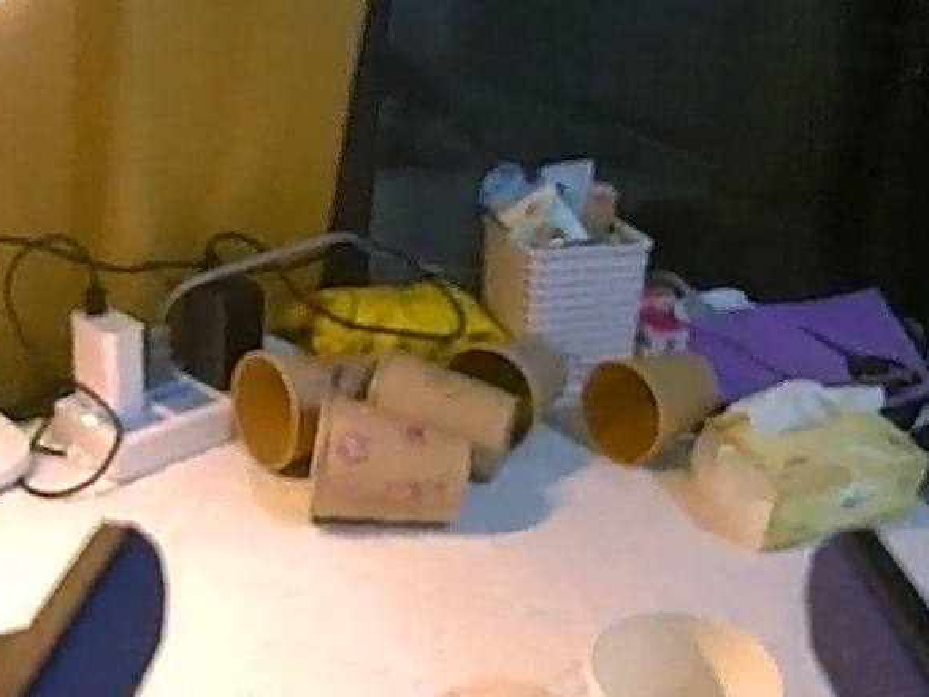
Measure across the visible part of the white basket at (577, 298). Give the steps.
True span ≈ 11.2 cm
Edge pixels: (487, 304), (639, 308)
Span in pixels = √((639 - 487)² + (308 - 304)²) = 152 px
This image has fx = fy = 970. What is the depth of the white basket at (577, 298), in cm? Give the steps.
Distance = focal length × true span / span in pixels = 970 × 11.2 / 152 = 71.5 cm
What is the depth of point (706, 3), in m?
0.997
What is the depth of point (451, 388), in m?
0.573
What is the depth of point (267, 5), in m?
0.566
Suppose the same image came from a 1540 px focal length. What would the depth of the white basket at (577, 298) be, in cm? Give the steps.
Distance = focal length × true span / span in pixels = 1540 × 11.2 / 152 = 113.5 cm
